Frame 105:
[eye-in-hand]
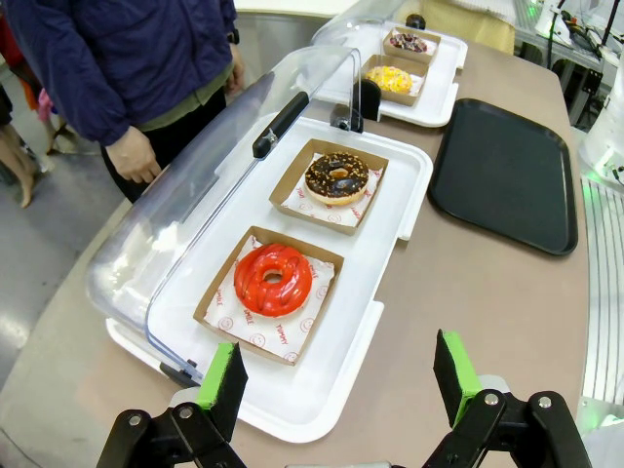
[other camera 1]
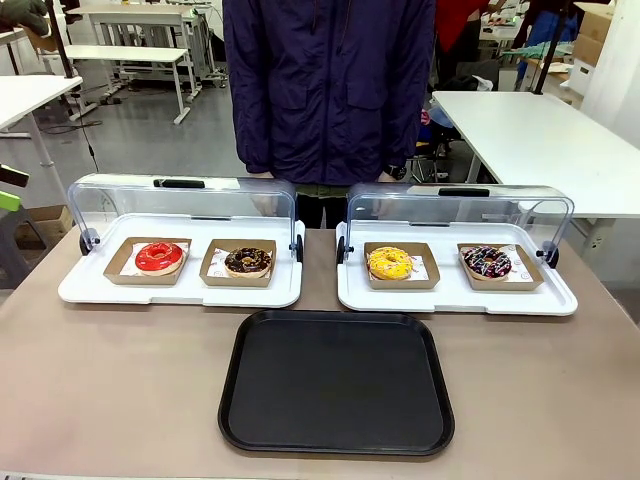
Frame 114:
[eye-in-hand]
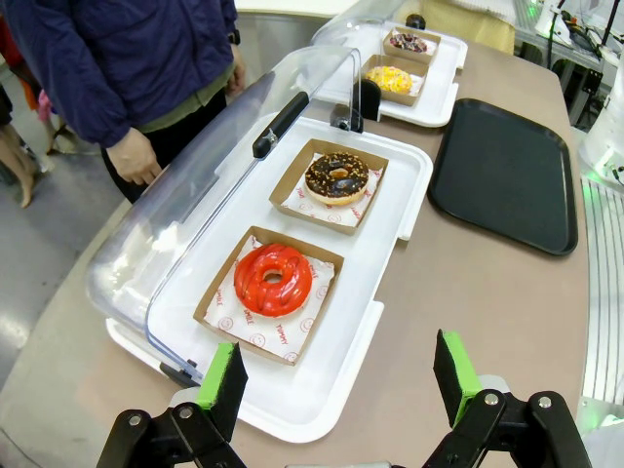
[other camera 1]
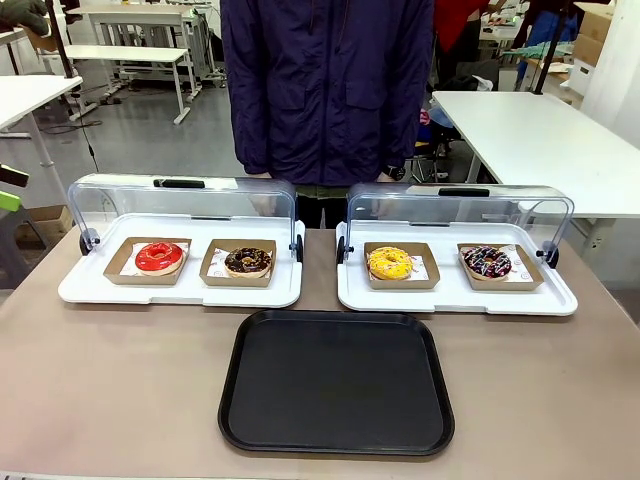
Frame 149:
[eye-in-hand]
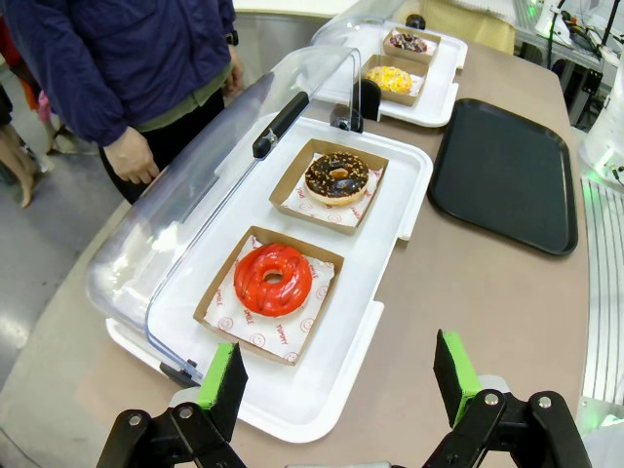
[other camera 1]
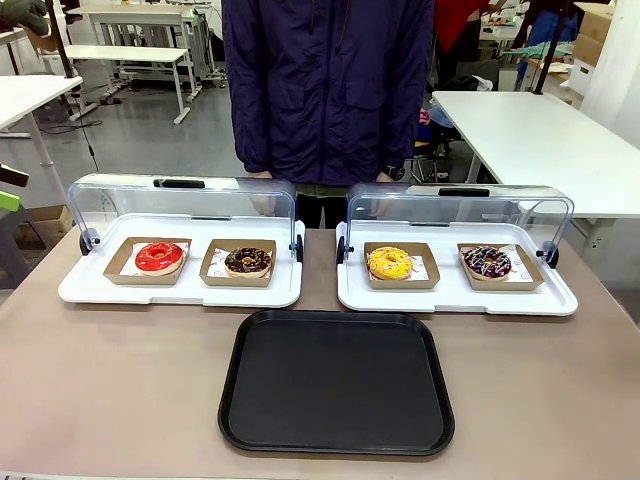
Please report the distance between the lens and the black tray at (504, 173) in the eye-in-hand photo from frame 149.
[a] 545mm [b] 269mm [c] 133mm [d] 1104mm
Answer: [a]
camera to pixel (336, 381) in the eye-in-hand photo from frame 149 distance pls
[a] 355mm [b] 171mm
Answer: [a]
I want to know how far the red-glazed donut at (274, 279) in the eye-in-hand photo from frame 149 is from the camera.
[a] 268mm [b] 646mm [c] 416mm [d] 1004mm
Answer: [c]
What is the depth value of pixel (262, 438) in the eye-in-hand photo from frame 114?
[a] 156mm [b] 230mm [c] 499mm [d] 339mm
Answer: [d]
